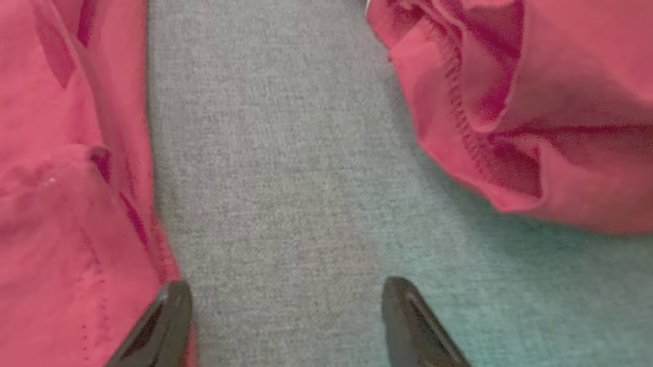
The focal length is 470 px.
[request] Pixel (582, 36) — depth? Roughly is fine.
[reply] 11 cm
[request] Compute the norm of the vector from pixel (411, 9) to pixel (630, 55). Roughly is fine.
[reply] 7 cm
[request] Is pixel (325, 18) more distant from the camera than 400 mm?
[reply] no
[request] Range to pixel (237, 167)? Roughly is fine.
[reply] 13 cm
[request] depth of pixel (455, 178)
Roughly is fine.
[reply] 12 cm
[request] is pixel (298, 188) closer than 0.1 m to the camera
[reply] no
